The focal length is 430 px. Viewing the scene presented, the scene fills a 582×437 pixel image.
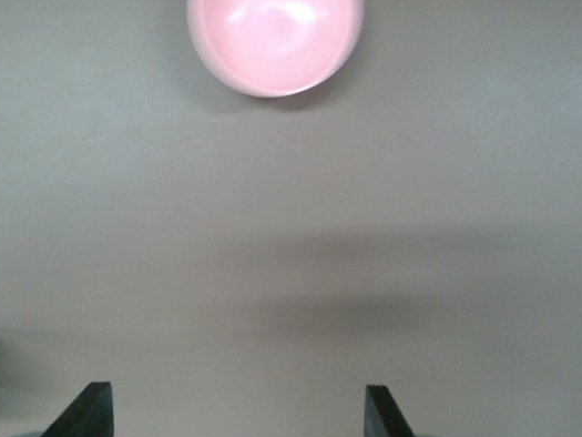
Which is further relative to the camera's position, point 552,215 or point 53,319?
point 552,215

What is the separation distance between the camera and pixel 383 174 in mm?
439

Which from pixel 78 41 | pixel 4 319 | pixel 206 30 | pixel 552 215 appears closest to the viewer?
pixel 206 30

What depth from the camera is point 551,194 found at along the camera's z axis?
45.7 cm

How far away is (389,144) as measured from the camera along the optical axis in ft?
1.431

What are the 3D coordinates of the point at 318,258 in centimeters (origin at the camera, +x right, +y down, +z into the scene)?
(2.8, 4.2, 44.6)

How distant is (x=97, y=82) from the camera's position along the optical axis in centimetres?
40.4

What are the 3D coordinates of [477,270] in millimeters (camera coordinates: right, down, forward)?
(198, 55, 462)

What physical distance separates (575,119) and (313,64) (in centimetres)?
27.6

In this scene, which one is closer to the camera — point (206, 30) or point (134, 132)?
point (206, 30)

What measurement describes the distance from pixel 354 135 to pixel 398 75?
7.1cm

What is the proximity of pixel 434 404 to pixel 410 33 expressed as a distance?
1.292 ft

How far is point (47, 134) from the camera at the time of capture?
0.406m

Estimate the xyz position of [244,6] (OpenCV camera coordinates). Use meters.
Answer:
(-0.043, -0.195, 0.400)

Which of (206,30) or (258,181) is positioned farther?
(258,181)

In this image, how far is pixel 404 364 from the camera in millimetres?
470

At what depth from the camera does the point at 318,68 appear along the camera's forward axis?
383 millimetres

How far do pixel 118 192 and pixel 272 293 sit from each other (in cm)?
18.6

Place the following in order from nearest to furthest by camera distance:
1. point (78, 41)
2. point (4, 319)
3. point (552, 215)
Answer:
point (78, 41)
point (4, 319)
point (552, 215)

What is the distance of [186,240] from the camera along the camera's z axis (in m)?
0.431

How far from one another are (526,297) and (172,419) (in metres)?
0.409

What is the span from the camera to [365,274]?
0.452m

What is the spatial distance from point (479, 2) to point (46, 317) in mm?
534
